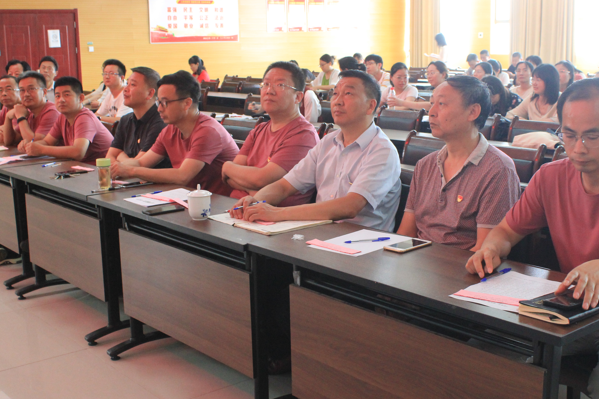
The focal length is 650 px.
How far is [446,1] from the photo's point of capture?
47.4 feet

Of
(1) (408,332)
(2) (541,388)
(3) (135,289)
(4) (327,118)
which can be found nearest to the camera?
(2) (541,388)

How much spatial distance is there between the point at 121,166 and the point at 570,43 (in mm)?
11213

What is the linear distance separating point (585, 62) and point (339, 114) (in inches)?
445

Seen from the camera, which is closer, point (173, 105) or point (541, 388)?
point (541, 388)

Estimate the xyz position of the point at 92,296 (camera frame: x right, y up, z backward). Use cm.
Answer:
(-118, -55, -372)

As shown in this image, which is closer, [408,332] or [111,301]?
[408,332]

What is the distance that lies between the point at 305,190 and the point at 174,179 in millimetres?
695

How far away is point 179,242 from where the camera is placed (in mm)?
2565

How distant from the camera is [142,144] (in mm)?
3838

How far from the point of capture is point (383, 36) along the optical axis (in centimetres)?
1489

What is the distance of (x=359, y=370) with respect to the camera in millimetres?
1860

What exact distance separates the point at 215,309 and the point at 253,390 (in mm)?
413

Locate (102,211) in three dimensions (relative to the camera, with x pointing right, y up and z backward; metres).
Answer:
(-0.89, -0.05, -2.97)

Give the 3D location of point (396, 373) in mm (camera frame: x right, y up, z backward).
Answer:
(262, -470, -1740)

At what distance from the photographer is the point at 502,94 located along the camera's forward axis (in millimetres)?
5425

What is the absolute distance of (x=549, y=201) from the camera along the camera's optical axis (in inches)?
75.9

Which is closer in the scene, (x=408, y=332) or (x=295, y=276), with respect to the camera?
(x=408, y=332)

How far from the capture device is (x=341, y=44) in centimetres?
1427

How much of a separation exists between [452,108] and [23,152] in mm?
3116

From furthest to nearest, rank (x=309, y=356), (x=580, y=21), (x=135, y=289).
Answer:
(x=580, y=21), (x=135, y=289), (x=309, y=356)

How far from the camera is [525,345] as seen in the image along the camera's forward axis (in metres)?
1.64

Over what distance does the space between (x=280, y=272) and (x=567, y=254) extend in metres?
0.95
